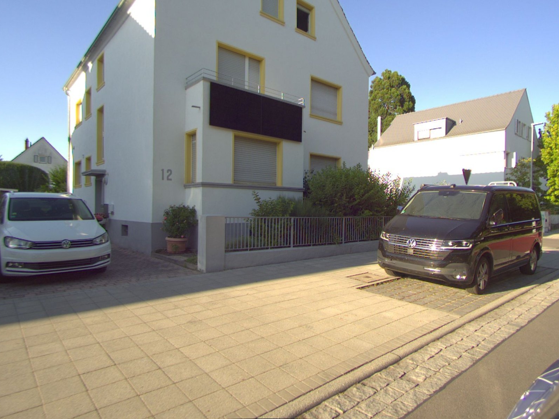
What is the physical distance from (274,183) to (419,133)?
26.8 meters

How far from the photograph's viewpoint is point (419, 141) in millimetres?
33010

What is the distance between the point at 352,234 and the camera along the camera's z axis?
1073 cm

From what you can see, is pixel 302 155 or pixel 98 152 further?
pixel 98 152

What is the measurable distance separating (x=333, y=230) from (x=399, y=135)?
30359 millimetres

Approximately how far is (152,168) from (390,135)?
106 feet

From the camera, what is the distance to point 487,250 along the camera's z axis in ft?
20.5

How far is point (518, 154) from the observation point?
2968 centimetres

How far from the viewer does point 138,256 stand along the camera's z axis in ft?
30.0

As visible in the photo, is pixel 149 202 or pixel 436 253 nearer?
pixel 436 253

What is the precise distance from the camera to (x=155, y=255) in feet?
29.9

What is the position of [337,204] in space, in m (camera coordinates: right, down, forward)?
(1.71, -0.14, 10.24)

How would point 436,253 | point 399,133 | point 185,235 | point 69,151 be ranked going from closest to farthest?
point 436,253
point 185,235
point 69,151
point 399,133

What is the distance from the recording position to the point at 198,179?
9391mm

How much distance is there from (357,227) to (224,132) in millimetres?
4848

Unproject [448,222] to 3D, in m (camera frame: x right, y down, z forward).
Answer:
(3.04, 0.22, 6.32)

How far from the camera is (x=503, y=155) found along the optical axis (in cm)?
2795

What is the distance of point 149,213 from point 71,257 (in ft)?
11.8

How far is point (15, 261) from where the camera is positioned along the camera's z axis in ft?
18.5

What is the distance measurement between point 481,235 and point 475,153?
27.3m

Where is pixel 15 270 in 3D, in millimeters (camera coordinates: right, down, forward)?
(-4395, 973, 5664)

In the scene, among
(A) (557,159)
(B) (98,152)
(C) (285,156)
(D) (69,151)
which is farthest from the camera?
(A) (557,159)

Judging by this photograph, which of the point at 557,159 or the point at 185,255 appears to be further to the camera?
the point at 557,159
